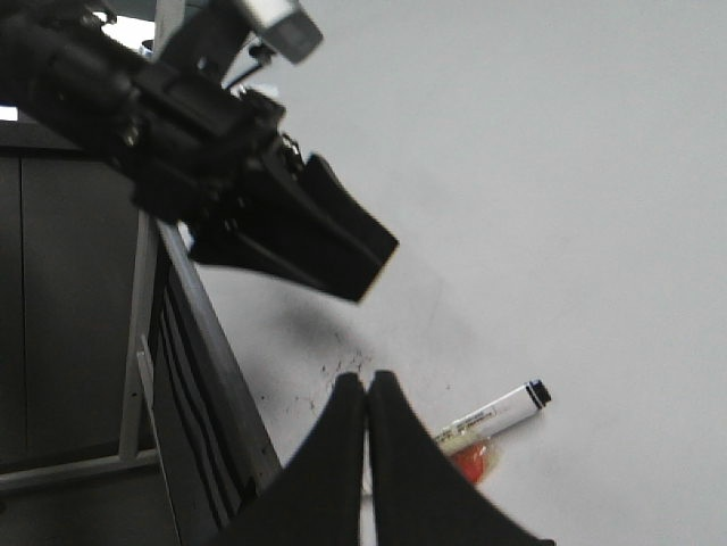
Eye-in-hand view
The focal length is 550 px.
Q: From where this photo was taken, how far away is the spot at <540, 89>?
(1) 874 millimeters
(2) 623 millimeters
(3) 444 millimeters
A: (3)
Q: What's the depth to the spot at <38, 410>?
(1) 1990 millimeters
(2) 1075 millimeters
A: (2)
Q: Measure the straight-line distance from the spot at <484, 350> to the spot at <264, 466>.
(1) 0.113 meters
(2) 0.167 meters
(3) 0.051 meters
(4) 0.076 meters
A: (2)
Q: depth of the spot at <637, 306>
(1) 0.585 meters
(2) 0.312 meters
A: (2)
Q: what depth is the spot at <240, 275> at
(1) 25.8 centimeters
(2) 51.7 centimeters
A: (2)
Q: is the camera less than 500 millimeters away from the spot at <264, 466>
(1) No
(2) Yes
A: (2)
